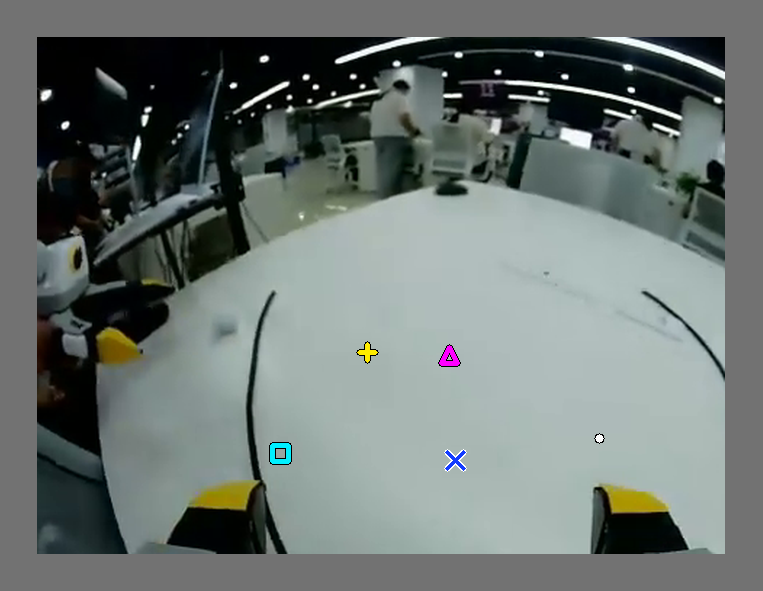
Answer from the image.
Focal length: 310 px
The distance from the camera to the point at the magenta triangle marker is 29.3 cm.
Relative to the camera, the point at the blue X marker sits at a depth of 19.5 cm.
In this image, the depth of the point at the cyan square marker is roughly 21.3 cm.
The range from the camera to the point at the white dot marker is 18.4 cm.
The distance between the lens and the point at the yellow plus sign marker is 30.8 cm.
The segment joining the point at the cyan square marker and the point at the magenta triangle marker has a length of 18.3 cm.
